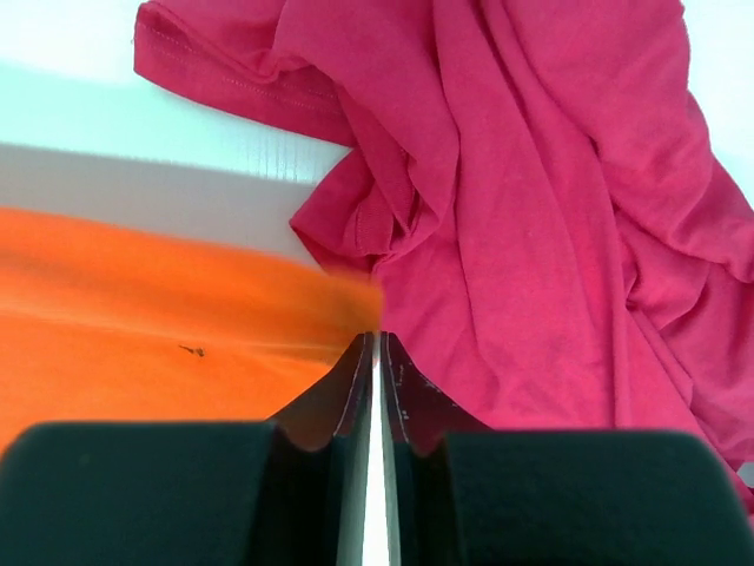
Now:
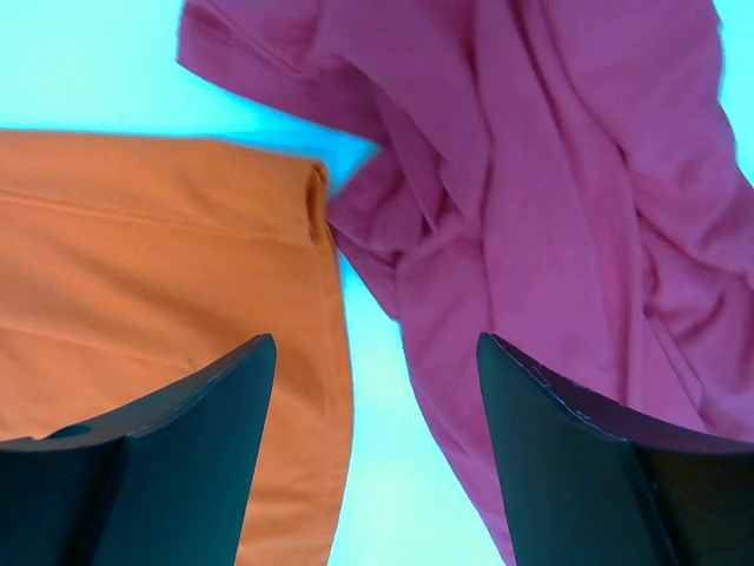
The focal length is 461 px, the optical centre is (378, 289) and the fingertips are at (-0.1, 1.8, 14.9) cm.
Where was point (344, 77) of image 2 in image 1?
[306, 79]
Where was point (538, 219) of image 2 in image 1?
[513, 216]
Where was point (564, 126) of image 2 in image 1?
[533, 119]
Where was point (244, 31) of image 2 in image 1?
[202, 36]
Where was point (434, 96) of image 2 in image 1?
[396, 94]
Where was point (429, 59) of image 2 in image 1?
[390, 57]
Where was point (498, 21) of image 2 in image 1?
[458, 16]
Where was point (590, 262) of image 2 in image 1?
[569, 258]
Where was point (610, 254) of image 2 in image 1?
[589, 248]
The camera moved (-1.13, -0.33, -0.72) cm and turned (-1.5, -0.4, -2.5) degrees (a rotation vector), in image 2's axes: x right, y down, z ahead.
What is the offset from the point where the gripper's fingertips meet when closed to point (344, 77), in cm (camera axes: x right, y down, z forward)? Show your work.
In image 1: (306, 79)
Lens distortion: small
Without the rotation = (306, 79) rotated by (1.5, 0.4, 2.5) degrees = (318, 62)
Disparity in x = 318 - 344 = -26 px
Pixels from centre = 318 - 378 = -60 px
Depth = (focal length · move right - pixels from centre · move ahead) / disparity = (461 · (-1.13) - (-60) · (-0.72)) / (-26) = (-520.93 - 43.2) / (-26) = -564.13 / (-26) = 21.7 cm
Right of the camera = (x - centre x) · depth / focal length = (344 - 378) · 21.7 / 461 = -1.6 cm
Down from the camera = (y - centre y) · depth / focal length = (77 - 289) · 21.7 / 461 = -10.0 cm
Offset = (right, down, depth) - fingertips = (-1.6, -10.0, 21.7) - (-0.1, 1.8, 14.9) = (-1.5, -11.8, 6.8) cm
Between the fingers? no
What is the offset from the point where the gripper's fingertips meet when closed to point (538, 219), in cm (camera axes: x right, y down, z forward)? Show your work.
In image 1: (513, 216)
Lens distortion: small
Without the rotation = (513, 216) rotated by (1.5, 0.4, 2.5) degrees = (520, 209)
Disparity in x = 520 - 538 = -18 px
Pixels from centre = 520 - 378 = 142 px
Depth = (focal length · move right - pixels from centre · move ahead) / disparity = (461 · (-1.13) - 142 · (-0.72)) / (-18) = (-520.93 - (-102.24)) / (-18) = -418.69 / (-18) = 23.3 cm
Right of the camera = (x - centre x) · depth / focal length = (538 - 378) · 23.3 / 461 = 8.1 cm
Down from the camera = (y - centre y) · depth / focal length = (219 - 289) · 23.3 / 461 = -3.5 cm
Offset = (right, down, depth) - fingertips = (8.1, -3.5, 23.3) - (-0.1, 1.8, 14.9) = (8.2, -5.3, 8.4) cm
Between the fingers? no
